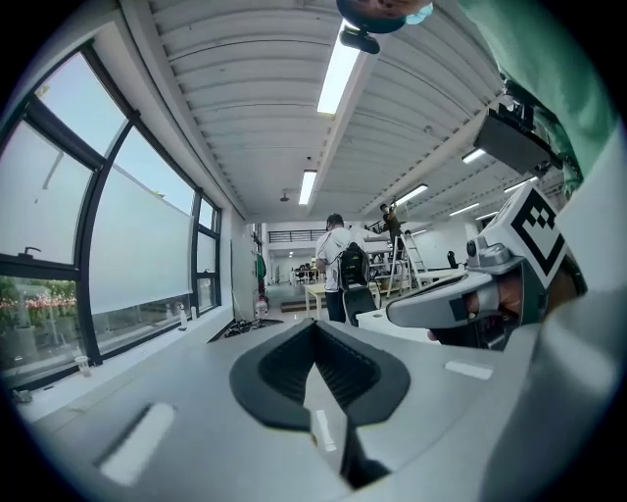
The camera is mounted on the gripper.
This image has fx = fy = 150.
Report the depth value at point 207,208. Report lengths in meters. 2.64 m
Report the depth value at point 324,116. Report lengths in meters. 1.48 m
Report the depth value at point 326,255. Report lengths in meters. 1.41 m
Report the depth value at point 365,217. Report lengths in meters. 4.83 m
Report the depth value at point 253,291. Report lengths in meters. 3.03 m
Report the depth value at point 323,128. Report lengths in meters. 1.69 m
